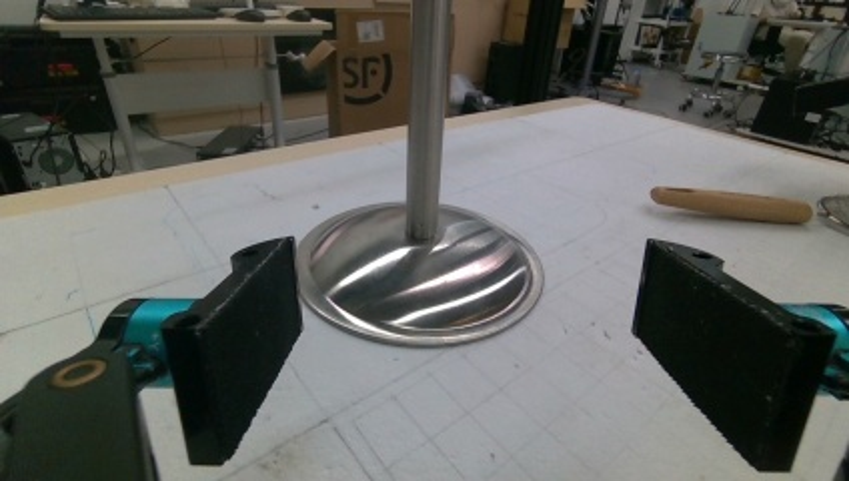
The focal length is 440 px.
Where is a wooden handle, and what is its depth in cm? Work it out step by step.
Pixel: (729, 205)
Endpoints: (651, 196), (812, 214)
Apparent size = sqrt((812 - 651)**2 + (214 - 196)**2) = 162 px
Real size ~ 12.5 cm
Distance from the camera = focal length * real size / apparent size = 440 * 12.5 / 162 = 34.0 cm
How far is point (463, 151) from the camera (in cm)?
44.5
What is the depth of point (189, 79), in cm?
169.2
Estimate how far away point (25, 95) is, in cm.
195.3
